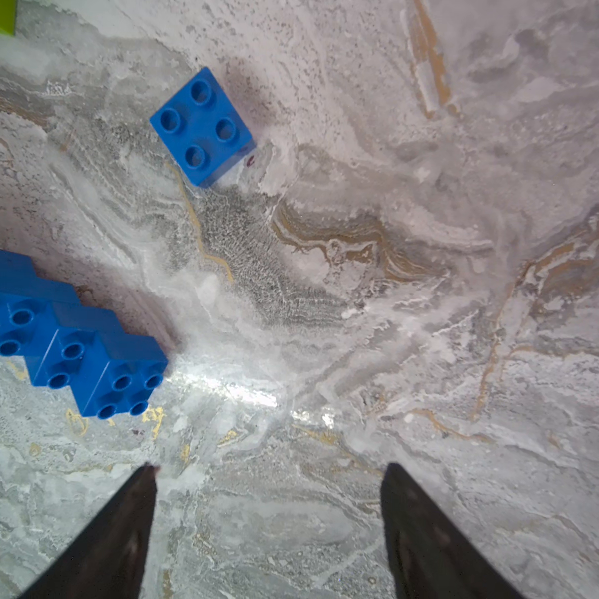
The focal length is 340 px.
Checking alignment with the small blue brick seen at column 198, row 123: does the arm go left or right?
left
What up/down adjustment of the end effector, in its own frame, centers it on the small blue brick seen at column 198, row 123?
up by 3.3 in
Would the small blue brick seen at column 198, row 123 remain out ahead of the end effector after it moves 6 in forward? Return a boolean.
false
